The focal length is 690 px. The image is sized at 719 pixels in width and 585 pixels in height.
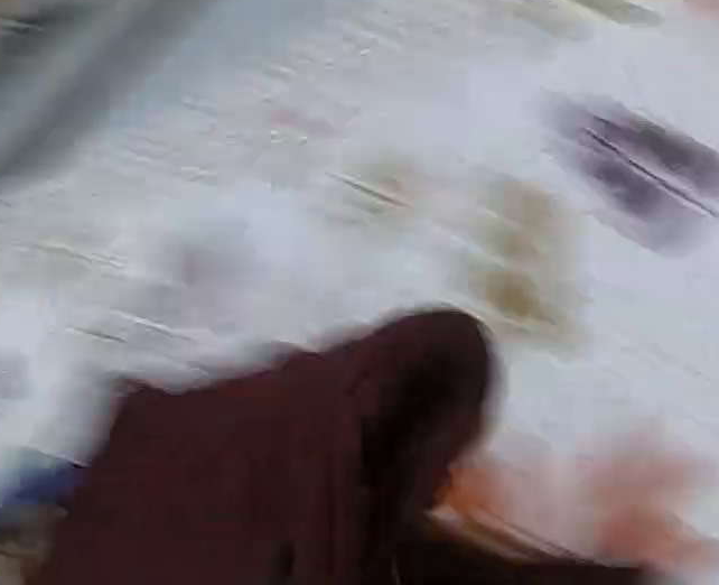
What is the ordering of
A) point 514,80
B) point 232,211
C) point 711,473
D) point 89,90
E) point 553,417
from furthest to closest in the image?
point 89,90 → point 232,211 → point 514,80 → point 553,417 → point 711,473

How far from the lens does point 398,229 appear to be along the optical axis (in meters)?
0.37

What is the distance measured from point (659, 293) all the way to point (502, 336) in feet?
0.23

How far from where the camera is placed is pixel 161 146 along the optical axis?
696mm

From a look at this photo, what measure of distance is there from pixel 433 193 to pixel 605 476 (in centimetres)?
19.1

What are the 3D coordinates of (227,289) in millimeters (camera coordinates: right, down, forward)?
(-84, -3, 440)

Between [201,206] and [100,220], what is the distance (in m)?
0.20

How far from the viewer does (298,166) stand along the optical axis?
0.48m

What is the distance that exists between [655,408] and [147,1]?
106.0 centimetres

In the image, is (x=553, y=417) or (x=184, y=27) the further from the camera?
(x=184, y=27)

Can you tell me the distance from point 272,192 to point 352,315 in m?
0.16

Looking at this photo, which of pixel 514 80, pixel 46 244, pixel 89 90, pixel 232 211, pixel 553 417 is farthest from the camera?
pixel 89 90

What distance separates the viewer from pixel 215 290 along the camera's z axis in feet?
1.48

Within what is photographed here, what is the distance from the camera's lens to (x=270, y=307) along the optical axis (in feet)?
1.31

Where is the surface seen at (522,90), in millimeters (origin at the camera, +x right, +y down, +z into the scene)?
(92, -116, 373)

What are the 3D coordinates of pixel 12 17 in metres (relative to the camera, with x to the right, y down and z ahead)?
(-0.643, -0.551, 1.126)

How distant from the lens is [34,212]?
847 millimetres

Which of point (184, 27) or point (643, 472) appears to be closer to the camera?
point (643, 472)

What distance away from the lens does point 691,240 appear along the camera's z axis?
0.26 meters

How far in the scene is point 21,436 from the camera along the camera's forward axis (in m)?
0.52

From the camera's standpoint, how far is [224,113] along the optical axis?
2.097ft

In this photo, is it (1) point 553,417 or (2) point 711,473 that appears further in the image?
(1) point 553,417

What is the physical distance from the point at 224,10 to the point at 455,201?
0.64m
